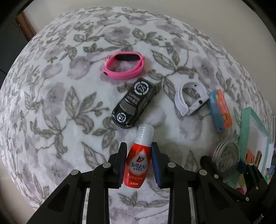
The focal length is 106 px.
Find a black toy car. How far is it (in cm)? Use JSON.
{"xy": [133, 106], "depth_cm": 12.3}
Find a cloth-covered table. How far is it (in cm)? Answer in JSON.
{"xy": [57, 96], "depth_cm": 14.3}
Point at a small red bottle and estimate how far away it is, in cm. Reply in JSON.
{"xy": [138, 163], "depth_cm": 10.5}
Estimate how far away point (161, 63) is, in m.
0.166
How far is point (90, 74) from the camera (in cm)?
15.4
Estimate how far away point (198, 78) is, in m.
0.166
